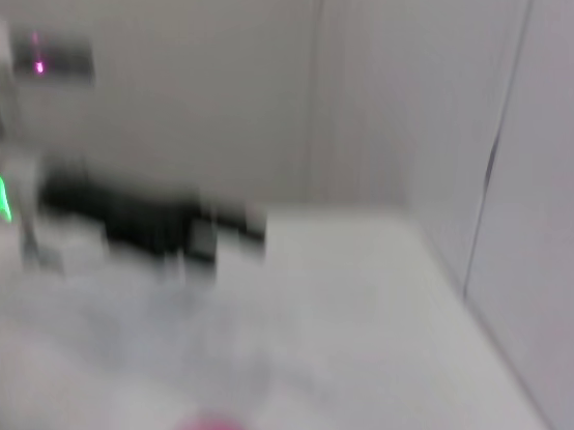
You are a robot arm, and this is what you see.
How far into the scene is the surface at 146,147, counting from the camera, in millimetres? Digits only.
1269

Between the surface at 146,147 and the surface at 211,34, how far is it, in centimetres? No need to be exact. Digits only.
26

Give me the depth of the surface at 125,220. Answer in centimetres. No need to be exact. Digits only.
48

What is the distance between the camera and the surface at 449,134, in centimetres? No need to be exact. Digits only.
71

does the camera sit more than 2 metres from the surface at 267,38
No.

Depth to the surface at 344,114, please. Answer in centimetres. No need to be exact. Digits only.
116

